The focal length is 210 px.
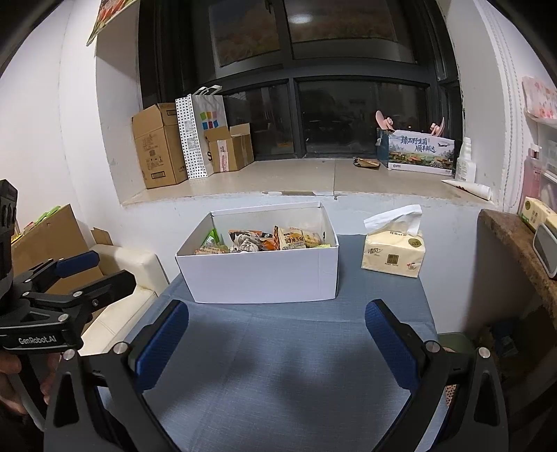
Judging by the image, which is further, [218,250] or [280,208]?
[280,208]

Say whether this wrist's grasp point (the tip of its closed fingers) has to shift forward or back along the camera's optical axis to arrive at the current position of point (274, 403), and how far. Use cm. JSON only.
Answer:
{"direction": "forward", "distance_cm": 9.8}

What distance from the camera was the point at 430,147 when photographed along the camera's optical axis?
0.604 m

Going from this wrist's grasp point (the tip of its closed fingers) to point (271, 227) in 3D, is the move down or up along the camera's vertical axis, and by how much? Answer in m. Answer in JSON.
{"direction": "up", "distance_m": 0.070}

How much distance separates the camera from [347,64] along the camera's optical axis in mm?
695

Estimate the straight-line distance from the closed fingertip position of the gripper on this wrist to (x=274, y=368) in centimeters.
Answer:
21.5

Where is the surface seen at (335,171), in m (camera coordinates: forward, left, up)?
(0.724, -0.219, 0.250)

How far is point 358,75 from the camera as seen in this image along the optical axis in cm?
71.0

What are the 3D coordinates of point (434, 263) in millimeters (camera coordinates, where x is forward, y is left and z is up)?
(531, -500, -70)

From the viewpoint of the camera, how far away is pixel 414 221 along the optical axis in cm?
37.3

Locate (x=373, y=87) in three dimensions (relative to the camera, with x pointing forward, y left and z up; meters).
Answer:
(0.746, -0.474, 0.729)

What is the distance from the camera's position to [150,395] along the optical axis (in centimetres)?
22.9

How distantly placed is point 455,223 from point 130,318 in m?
1.229

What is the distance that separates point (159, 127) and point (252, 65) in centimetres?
58.7

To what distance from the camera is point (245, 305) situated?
0.399m

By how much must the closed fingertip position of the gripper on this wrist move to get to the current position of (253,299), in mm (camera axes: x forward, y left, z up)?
(266, 40, -76)

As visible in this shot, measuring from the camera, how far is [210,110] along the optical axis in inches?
34.05

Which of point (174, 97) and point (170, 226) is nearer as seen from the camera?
point (170, 226)

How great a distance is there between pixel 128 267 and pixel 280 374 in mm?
930

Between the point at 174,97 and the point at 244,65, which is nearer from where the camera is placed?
the point at 244,65

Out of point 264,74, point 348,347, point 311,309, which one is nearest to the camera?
point 348,347

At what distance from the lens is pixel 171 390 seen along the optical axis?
0.798 ft

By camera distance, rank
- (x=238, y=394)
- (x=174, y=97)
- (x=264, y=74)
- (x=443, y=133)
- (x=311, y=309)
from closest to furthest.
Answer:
(x=238, y=394) < (x=311, y=309) < (x=443, y=133) < (x=264, y=74) < (x=174, y=97)

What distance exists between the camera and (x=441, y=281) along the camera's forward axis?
0.552 m

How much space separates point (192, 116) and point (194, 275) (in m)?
0.740

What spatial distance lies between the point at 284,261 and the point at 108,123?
98.8 cm

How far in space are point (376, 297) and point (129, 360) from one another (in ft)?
1.331
